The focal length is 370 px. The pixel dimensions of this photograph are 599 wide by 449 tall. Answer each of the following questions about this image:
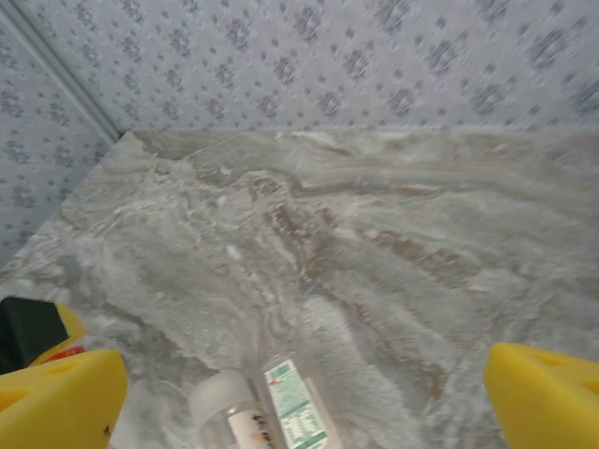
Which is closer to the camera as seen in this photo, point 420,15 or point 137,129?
point 420,15

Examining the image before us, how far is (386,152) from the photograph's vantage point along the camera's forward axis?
21.12 inches

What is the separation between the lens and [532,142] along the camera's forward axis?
46.9cm

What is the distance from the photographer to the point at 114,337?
0.470 m

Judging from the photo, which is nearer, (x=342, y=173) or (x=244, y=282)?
(x=244, y=282)

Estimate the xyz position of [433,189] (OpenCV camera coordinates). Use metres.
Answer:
(0.172, -0.045, 0.468)

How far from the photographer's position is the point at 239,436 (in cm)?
30.1

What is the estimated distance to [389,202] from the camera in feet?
1.562

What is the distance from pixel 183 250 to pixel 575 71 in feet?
1.802

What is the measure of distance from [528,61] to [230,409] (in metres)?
0.505

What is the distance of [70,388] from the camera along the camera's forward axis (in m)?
0.074

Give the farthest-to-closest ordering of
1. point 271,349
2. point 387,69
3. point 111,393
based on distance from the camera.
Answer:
point 387,69 > point 271,349 > point 111,393

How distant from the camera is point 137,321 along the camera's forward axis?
0.475 m

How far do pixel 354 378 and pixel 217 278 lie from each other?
0.717 ft

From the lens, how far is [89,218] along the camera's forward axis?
2.146ft

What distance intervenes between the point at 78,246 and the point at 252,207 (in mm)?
313

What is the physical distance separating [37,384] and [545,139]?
1.829 ft

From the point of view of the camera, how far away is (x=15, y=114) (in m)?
0.686

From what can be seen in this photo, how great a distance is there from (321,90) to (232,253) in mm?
290

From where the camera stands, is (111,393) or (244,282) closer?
(111,393)

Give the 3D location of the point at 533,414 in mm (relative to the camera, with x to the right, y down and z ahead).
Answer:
(49, 40, 76)

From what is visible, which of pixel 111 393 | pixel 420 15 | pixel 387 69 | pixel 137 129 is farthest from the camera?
pixel 137 129

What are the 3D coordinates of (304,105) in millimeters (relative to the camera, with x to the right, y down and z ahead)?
(8, -199, 614)
